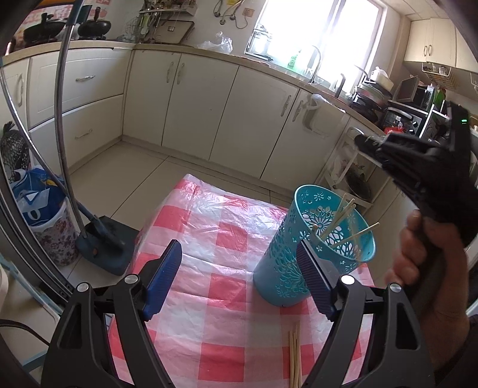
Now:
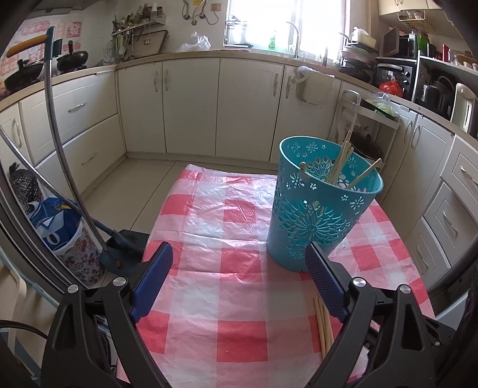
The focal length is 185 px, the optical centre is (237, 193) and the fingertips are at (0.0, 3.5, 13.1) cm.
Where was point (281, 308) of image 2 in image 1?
[260, 337]
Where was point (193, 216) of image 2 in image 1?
[187, 234]
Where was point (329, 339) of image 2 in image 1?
[298, 368]
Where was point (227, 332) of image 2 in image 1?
[209, 354]
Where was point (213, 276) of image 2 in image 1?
[201, 300]
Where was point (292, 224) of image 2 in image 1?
[287, 270]
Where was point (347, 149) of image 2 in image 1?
[349, 205]
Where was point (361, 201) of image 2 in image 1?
[355, 265]
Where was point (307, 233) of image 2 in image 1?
[299, 281]
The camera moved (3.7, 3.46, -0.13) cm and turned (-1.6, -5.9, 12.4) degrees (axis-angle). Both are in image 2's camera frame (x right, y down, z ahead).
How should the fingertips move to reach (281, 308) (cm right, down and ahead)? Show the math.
Match in image 1: (260, 337)
Lens distortion: too large to triangulate
Depth by eye: about 19.6 cm
Right of the camera: about 5.5 cm
Down from the camera: about 14.4 cm
Offset = (right, down, depth) - fingertips = (5.5, 14.4, 19.6) - (0.0, 3.5, 13.1) = (5.5, 10.9, 6.5) cm
Would closing now pinch that exact spot? no
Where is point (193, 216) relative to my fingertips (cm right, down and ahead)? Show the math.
Match in image 1: (187, 234)
Lens distortion: small
Without the rotation = (187, 234) rotated by (1.6, 5.9, -12.4) degrees = (216, 235)
Shift in x = 216 - 193 = 23 px
Pixels from centre = 216 - 237 = -21 px
Depth = (focal length * move right - pixels from centre * move ahead) / shift = (185 * 3.7 - (-21) * (-0.13)) / 23 = (684.5 - 2.73) / 23 = 681.77 / 23 = 29.6 cm
Right of the camera: about -7.2 cm
Down from the camera: about 3.7 cm
Offset = (right, down, depth) - fingertips = (-7.2, 3.7, 29.6) - (0.0, 3.5, 13.1) = (-7.2, 0.2, 16.5) cm
Would closing now pinch that exact spot? no
